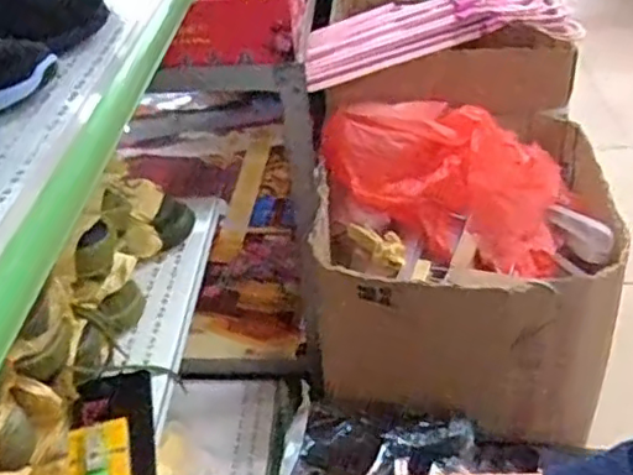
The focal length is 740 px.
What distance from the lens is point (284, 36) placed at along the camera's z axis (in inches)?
36.04

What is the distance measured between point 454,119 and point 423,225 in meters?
0.175

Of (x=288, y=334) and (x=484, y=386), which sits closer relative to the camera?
(x=484, y=386)

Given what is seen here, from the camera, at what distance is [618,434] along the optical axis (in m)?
1.786

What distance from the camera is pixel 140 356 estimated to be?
31.94 inches

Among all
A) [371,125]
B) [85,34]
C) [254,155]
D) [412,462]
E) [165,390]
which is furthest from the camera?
[254,155]

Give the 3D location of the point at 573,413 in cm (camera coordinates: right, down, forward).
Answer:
(37.5, 25.8, 107.8)

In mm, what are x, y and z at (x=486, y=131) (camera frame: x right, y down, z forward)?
(266, -165, 1143)

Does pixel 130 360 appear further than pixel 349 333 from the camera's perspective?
No

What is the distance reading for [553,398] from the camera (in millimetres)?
1067

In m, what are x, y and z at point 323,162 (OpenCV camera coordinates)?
(0.011, -0.119, 1.169)

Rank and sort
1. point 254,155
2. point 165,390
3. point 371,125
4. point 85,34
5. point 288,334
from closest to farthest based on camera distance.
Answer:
point 85,34 < point 165,390 < point 371,125 < point 288,334 < point 254,155

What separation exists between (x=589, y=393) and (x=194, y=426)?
1.963ft

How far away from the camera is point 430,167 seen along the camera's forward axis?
3.835 ft

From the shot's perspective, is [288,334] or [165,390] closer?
[165,390]

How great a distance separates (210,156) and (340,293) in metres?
0.975

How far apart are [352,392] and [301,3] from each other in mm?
581

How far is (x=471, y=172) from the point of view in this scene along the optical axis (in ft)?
3.794

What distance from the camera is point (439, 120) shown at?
1161 mm

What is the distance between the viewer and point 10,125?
569mm

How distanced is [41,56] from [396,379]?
70.1cm

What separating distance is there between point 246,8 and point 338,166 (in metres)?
0.350

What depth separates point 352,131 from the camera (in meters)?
1.168
